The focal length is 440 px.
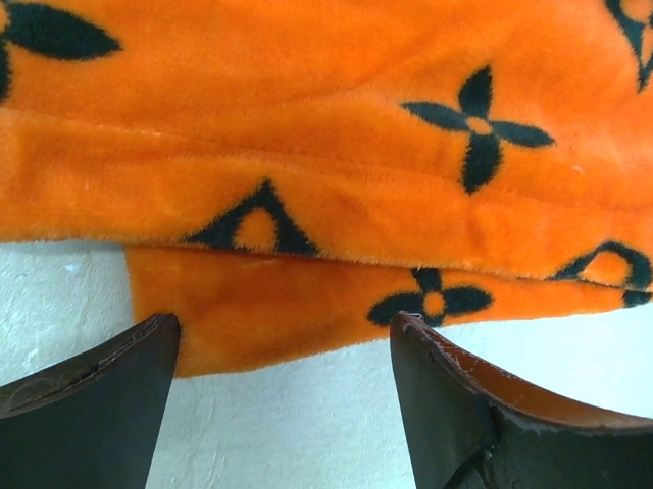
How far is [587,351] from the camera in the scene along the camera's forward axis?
236 millimetres

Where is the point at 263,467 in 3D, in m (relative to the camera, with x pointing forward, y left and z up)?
(0.178, 0.026, -0.092)

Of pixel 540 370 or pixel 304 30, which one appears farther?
pixel 540 370

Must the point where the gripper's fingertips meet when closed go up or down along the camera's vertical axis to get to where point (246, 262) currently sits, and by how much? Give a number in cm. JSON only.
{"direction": "up", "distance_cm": 2.0}

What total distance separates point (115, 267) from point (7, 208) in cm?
4.0

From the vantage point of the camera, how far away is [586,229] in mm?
184

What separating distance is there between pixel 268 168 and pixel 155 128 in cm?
3.3

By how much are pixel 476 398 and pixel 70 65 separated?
12.2 centimetres

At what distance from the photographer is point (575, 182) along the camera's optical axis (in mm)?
175

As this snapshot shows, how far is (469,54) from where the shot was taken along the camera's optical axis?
15.4 centimetres

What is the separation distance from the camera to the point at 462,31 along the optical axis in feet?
0.489

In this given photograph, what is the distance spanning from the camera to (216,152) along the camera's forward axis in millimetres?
124

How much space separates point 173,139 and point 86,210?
30 mm

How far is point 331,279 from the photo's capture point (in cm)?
15.6

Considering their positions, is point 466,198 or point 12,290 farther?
point 466,198

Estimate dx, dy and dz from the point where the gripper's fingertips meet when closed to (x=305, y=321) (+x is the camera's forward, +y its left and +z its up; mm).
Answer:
(8, -7, -1)

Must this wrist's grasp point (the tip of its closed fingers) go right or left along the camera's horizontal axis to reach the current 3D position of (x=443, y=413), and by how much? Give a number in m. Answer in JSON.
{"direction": "right", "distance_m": 0.040}

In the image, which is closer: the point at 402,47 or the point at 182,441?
the point at 402,47

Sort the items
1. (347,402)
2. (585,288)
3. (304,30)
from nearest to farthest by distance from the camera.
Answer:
(304,30) < (347,402) < (585,288)

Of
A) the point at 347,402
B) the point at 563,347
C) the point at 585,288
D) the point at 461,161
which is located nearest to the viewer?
the point at 461,161

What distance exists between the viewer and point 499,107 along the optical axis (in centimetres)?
16.5

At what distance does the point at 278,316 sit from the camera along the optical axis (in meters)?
0.152

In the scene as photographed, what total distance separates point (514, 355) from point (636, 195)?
3.49 inches

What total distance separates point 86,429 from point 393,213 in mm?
106

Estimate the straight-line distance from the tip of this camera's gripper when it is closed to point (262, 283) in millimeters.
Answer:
15

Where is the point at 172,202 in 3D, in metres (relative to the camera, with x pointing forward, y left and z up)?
(0.122, 0.043, 0.012)

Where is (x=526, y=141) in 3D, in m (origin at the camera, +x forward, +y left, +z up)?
(0.165, -0.074, 0.038)
